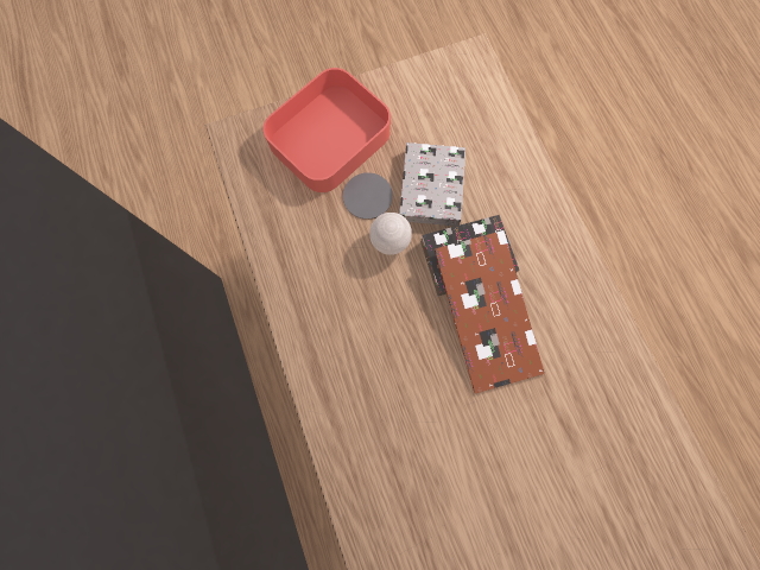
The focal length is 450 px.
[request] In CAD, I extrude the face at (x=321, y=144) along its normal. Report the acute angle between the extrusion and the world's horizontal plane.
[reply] 90°
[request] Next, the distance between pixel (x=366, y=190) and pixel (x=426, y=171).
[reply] 11 cm
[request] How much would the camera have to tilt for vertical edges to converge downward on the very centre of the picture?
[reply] 14°
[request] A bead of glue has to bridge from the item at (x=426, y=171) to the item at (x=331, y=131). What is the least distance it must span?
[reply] 4 cm
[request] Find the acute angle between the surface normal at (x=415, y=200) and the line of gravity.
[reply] 0°
